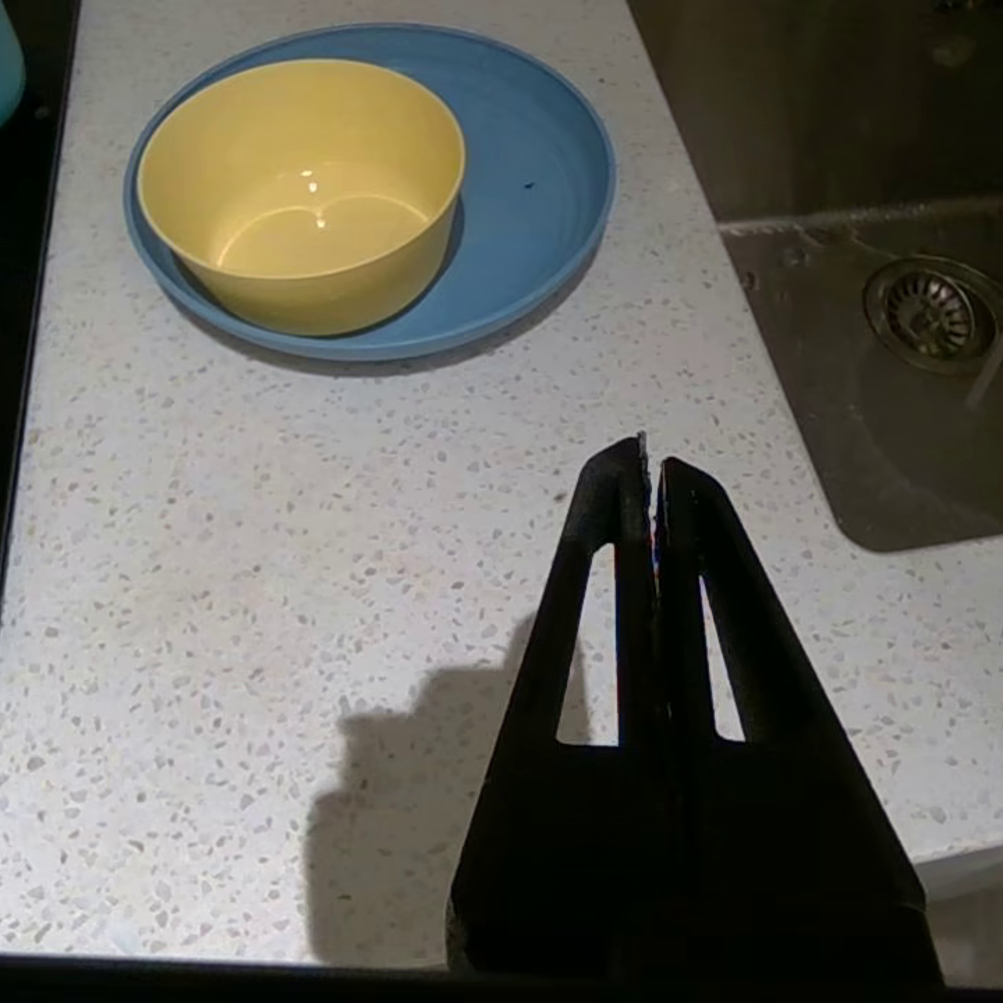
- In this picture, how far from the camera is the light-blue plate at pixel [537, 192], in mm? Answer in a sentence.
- From where the picture was taken, the light-blue plate at pixel [537, 192] is about 381 millimeters away.
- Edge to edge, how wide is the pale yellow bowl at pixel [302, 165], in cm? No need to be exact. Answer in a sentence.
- The pale yellow bowl at pixel [302, 165] has a width of 12 centimeters.
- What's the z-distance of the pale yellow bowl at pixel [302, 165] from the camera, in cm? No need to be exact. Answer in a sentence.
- Relative to the camera, the pale yellow bowl at pixel [302, 165] sits at a depth of 37 centimeters.
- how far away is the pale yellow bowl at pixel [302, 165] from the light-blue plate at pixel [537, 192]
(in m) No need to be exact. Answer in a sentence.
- The straight-line distance between the light-blue plate at pixel [537, 192] and the pale yellow bowl at pixel [302, 165] is 0.10 meters.
